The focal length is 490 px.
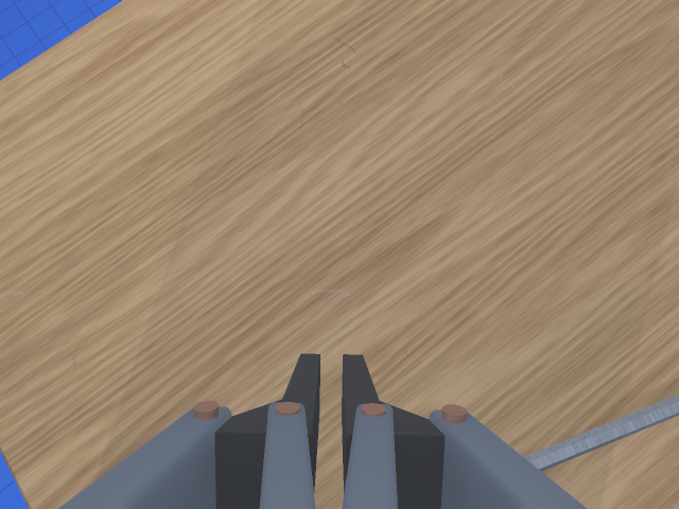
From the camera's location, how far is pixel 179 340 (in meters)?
0.165

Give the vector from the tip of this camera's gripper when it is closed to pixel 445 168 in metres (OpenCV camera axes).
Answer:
(0.039, -0.065, 0.043)

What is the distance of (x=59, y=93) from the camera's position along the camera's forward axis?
0.193 metres

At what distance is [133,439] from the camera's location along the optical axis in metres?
0.157

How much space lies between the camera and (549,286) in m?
0.160

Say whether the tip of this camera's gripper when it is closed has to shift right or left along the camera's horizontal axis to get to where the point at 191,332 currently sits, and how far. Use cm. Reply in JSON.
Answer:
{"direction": "left", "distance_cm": 4.7}

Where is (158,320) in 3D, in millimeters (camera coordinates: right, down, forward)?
(-61, 23, 167)

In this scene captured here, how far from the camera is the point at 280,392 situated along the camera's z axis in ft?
0.517

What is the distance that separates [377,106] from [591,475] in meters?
0.139

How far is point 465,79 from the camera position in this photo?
0.182 metres

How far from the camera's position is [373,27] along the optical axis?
0.625ft

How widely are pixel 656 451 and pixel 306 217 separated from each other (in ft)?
0.426

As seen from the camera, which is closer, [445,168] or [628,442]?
[628,442]

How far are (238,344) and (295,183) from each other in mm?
59

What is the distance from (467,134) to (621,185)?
0.178 feet

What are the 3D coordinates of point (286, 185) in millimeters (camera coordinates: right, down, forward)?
(-19, -25, 176)

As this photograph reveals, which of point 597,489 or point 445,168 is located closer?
point 597,489

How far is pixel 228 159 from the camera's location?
0.180 m

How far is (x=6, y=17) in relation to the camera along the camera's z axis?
1002 millimetres

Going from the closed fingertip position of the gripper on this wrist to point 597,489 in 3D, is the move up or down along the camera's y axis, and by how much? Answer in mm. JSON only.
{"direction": "down", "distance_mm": 34}

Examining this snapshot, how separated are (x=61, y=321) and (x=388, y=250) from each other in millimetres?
115

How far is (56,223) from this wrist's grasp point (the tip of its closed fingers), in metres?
0.121

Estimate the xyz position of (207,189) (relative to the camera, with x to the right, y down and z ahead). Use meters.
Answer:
(-0.048, -0.024, 0.178)

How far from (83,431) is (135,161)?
3.74 inches
